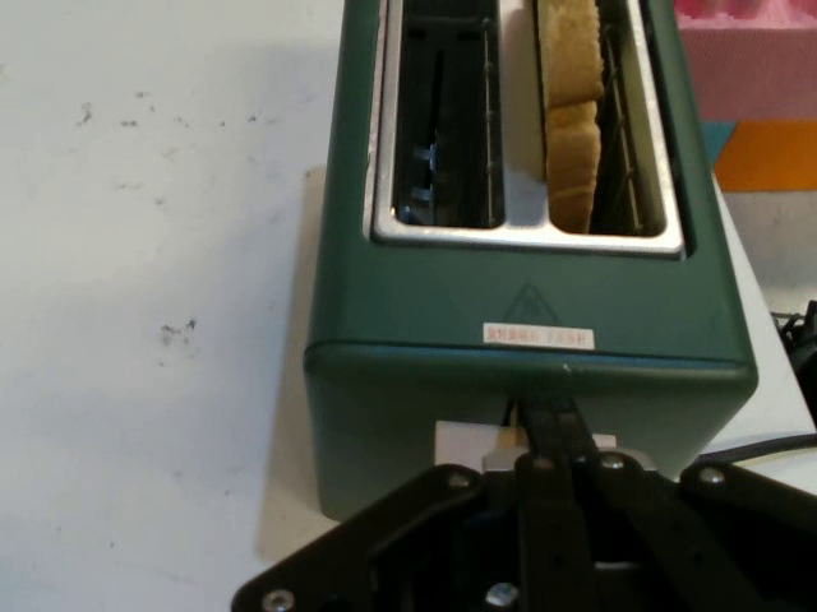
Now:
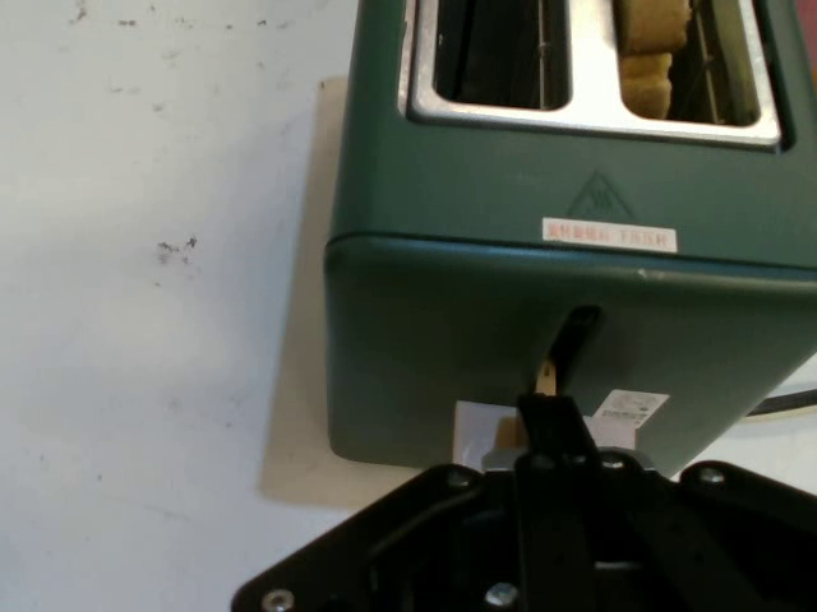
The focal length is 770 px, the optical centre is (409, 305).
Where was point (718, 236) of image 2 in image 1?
[629, 334]
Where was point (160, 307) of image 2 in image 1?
[163, 386]
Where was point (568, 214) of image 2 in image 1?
[504, 319]
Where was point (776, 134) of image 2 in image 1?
[679, 243]
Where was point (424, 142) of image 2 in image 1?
[385, 261]
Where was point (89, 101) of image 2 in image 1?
[96, 197]
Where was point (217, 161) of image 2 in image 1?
[213, 248]
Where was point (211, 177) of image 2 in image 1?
[208, 264]
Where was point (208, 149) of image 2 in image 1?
[205, 238]
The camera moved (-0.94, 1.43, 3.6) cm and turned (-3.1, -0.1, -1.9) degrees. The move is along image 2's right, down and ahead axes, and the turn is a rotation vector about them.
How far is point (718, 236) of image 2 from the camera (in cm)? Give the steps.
Match in image 1: (629, 334)
Lens distortion: small
Without the rotation = (629, 334) rotated by (3.1, 0.1, 1.9) degrees = (630, 300)
Parallax in x = 630 - 718 = -88 px
Pixels from centre = 630 - 409 = 221 px
Depth = (focal length × move right - pixels from centre × move ahead) / parallax = (770 × (-0.94) - 221 × 3.6) / (-88) = (-723.8 - 795.6) / (-88) = -1519.4 / (-88) = 17.3 cm
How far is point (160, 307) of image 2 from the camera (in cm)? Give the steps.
Match in image 1: (163, 386)
Lens distortion: small
Without the rotation = (163, 386) rotated by (3.1, 0.1, 1.9) degrees = (164, 336)
Parallax in y = 336 - 307 = 29 px
Pixels from centre = 336 - 305 = 31 px
Depth = (focal length × move down - pixels from centre × move ahead) / parallax = (770 × 1.43 - 31 × 3.6) / 29 = (1101.1 - 111.6) / 29 = 989.5 / 29 = 34.1 cm
